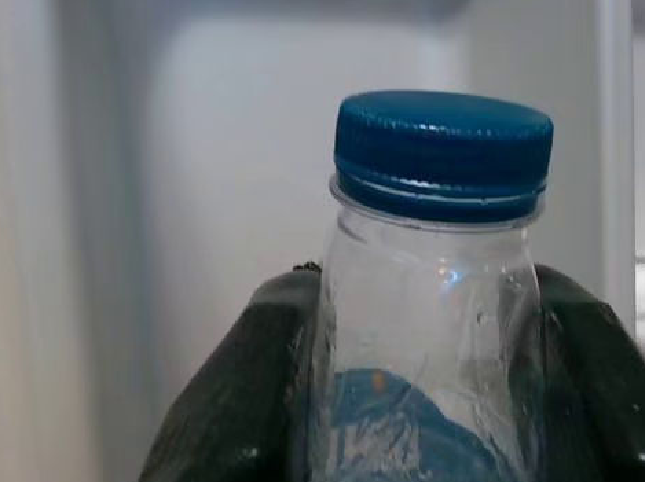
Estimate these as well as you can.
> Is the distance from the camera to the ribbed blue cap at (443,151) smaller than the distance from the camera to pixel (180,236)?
Yes.
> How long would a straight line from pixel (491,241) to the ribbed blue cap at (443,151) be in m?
approx 0.015 meters
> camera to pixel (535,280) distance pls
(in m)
Its depth is about 0.079 meters.
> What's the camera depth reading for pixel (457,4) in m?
I'd estimate 0.169 meters.
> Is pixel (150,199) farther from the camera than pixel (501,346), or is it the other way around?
It's pixel (150,199).
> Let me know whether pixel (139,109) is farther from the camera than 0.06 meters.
Yes.
